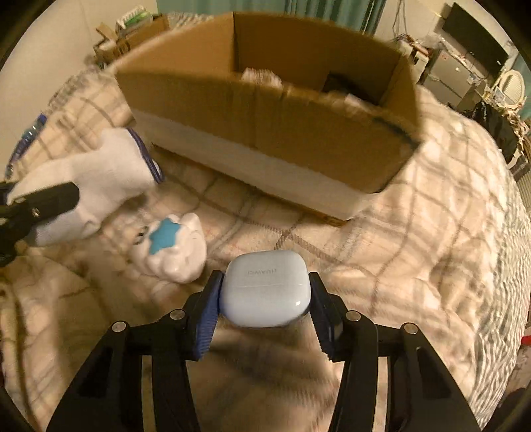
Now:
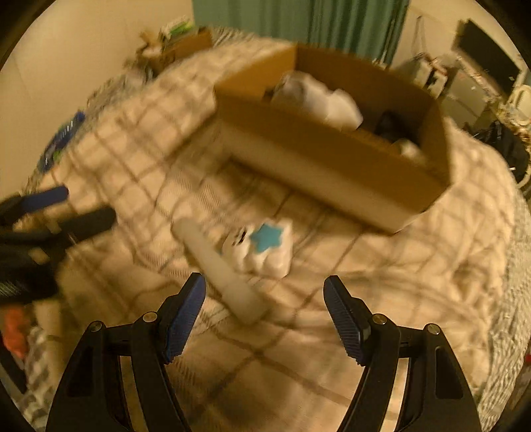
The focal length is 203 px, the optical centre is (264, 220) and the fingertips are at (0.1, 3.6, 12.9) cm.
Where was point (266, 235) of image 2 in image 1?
[161, 234]
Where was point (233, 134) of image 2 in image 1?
[142, 116]
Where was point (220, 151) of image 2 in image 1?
[145, 139]
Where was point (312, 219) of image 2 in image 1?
[234, 208]
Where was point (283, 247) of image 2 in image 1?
[182, 246]
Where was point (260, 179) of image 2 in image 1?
[183, 166]
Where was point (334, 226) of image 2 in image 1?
[263, 215]
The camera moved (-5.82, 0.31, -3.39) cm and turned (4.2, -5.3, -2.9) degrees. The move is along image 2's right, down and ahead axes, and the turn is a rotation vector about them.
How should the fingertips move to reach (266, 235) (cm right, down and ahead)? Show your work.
Match in image 1: (161, 234)
Lens distortion: too large to triangulate
Depth ≈ 17.0 cm
Right of the camera = (x - centre x) × depth / focal length = (266 - 264) × 17.0 / 203 = 0.2 cm
Down from the camera = (y - centre y) × depth / focal length = (235 - 220) × 17.0 / 203 = 1.3 cm
From the fingertips = (right, down, depth) - fingertips = (0.2, 1.3, 17.0) - (0.1, 3.6, 12.9) = (0.1, -2.3, 4.1) cm
Is that point where the fingertips would close? no
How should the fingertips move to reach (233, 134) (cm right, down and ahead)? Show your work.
Match in image 1: (142, 116)
Lens distortion: too large to triangulate
Depth ≈ 18.7 cm
Right of the camera ≈ -3.1 cm
Down from the camera ≈ -8.5 cm
From the fingertips = (right, down, depth) - fingertips = (-3.1, -8.5, 18.7) - (0.1, 3.6, 12.9) = (-3.2, -12.1, 5.8) cm
Is that point where the fingertips would close? no
